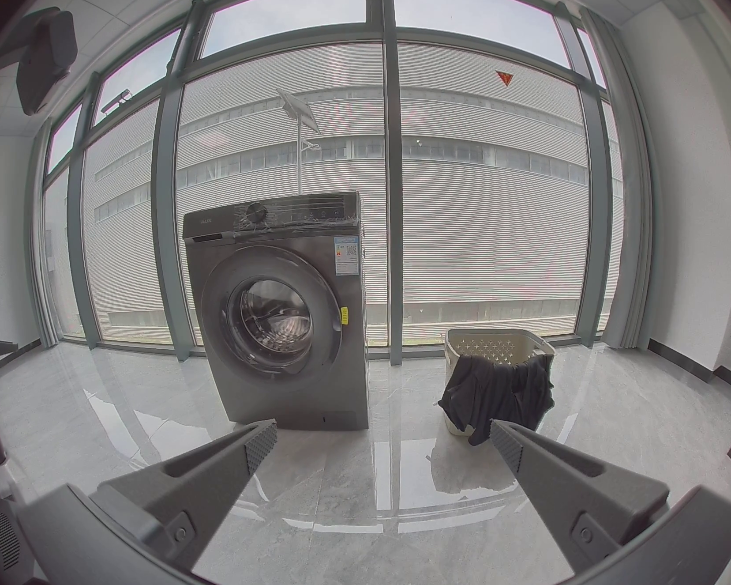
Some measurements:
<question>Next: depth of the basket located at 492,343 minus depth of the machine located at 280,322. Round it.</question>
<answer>11 cm, approximately.</answer>
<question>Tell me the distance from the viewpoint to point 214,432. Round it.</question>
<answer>About 76 cm.</answer>
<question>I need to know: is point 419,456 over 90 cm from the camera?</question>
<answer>No</answer>
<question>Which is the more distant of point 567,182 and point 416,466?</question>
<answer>Point 567,182 lies farther out.</answer>
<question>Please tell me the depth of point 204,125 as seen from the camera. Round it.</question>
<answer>Estimated at 115 cm.</answer>
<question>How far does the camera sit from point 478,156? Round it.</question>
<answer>Looks like 116 cm.</answer>
